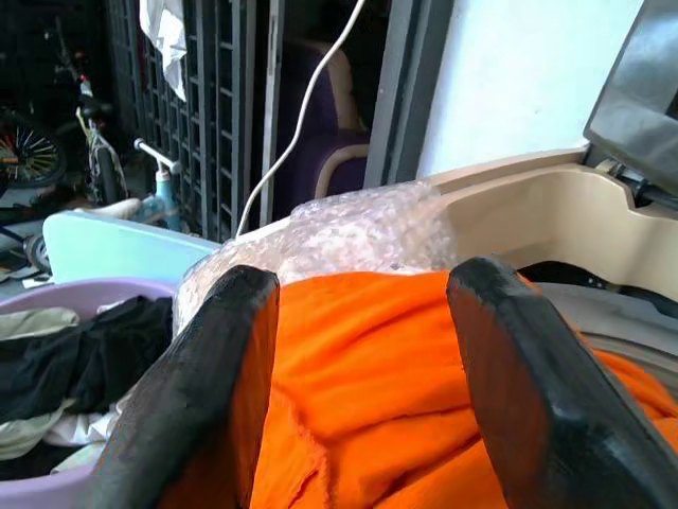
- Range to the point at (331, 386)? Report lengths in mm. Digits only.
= 138
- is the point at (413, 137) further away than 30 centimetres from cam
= Yes.
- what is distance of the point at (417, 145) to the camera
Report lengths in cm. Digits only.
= 78.4
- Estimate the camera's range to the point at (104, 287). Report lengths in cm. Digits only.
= 63.7
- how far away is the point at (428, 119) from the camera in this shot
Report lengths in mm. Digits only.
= 763
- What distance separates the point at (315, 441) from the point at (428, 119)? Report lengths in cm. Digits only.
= 72.0
